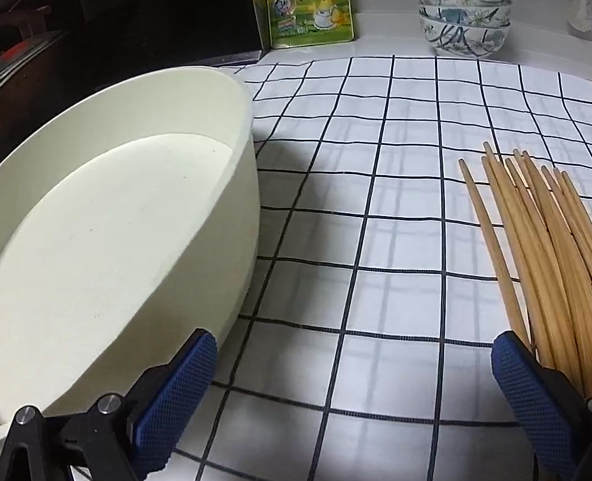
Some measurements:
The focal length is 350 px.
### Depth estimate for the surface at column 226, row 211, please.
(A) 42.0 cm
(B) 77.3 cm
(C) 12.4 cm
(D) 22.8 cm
(C) 12.4 cm

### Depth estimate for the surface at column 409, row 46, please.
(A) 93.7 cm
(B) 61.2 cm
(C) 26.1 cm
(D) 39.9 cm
(D) 39.9 cm

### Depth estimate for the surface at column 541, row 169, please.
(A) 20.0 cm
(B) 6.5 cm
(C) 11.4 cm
(A) 20.0 cm

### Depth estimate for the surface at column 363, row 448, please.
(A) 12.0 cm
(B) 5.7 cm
(A) 12.0 cm

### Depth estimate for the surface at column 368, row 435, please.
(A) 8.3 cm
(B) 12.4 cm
(B) 12.4 cm

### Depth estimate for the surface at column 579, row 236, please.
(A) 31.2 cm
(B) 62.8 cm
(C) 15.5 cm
(C) 15.5 cm

